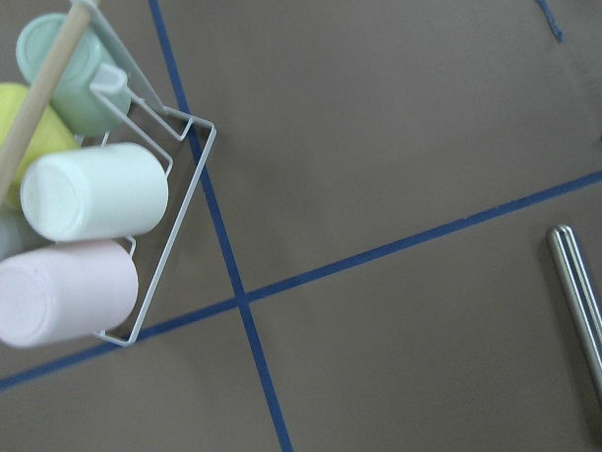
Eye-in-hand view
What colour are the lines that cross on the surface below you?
Blue

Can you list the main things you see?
Cups, a wire rack, a wooden stick, a metal rod, blue lines

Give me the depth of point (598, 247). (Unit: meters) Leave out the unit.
0.450

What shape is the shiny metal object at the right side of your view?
A long, thin rod

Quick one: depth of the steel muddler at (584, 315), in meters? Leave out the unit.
0.427

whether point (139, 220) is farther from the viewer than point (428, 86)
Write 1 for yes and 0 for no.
0

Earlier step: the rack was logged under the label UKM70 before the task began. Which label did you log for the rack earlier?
UKM70

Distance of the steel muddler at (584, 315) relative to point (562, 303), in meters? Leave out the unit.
0.021

